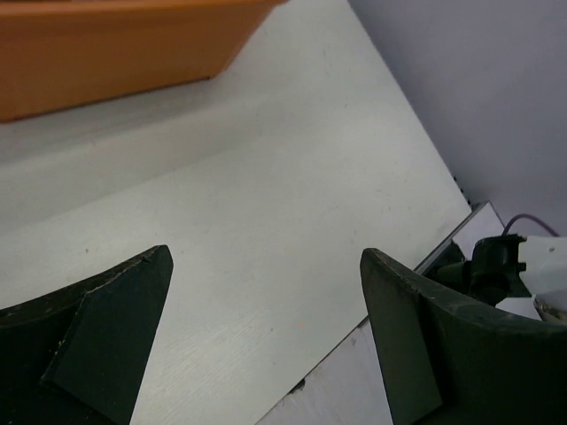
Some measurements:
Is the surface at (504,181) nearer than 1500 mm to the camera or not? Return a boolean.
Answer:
true
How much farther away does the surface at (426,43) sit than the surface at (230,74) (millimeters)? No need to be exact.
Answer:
204 mm
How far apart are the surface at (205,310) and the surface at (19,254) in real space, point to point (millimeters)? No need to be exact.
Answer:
182 mm
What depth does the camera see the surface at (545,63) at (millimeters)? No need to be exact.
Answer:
592 mm
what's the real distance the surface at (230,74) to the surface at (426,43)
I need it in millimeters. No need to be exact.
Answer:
451 mm
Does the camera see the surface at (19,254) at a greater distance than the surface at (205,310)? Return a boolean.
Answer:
false
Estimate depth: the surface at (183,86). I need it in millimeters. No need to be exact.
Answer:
456 mm
